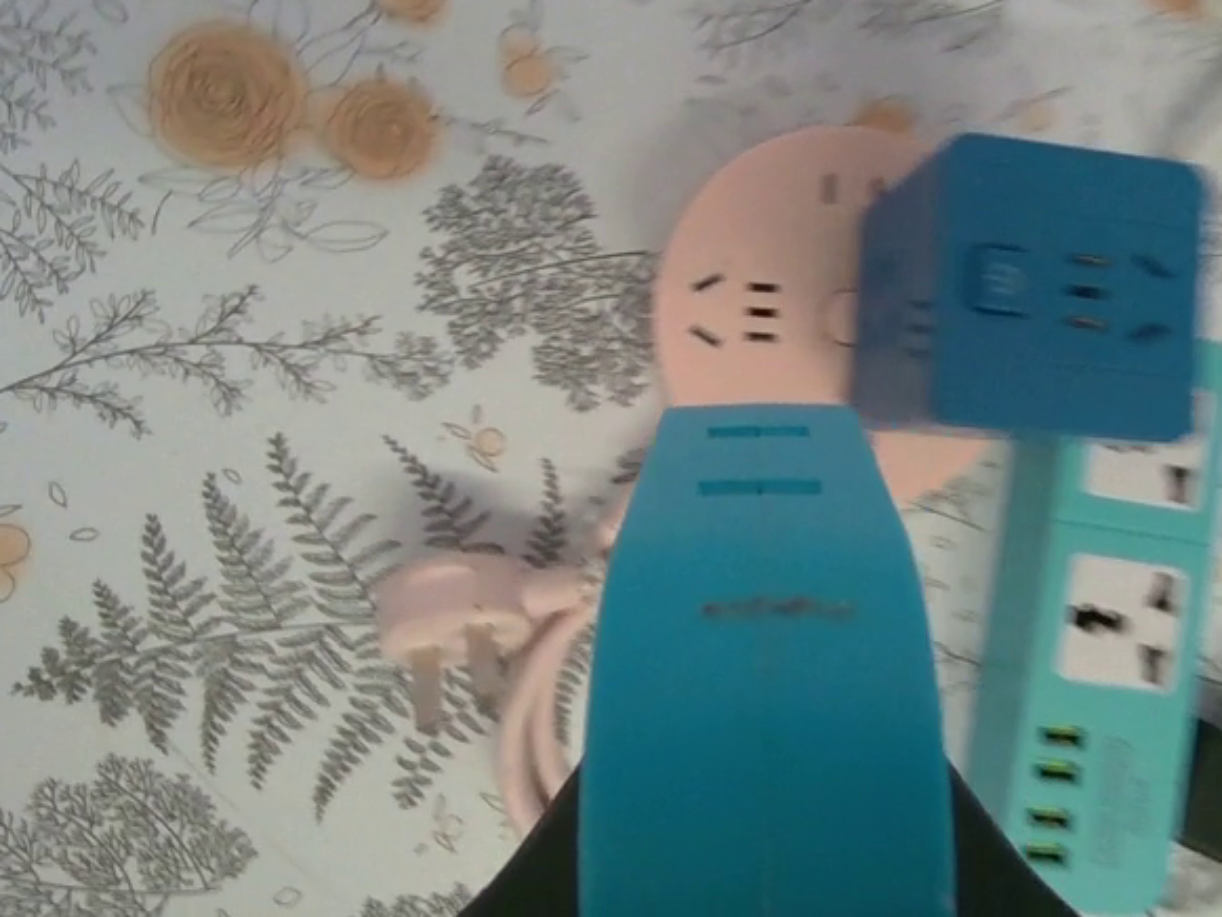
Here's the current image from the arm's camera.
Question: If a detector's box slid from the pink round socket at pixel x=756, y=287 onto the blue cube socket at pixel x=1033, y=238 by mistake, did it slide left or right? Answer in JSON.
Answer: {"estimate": "right"}

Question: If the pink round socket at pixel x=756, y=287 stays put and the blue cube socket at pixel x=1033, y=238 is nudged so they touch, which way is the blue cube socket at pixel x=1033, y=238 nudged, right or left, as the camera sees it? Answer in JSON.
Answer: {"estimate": "left"}

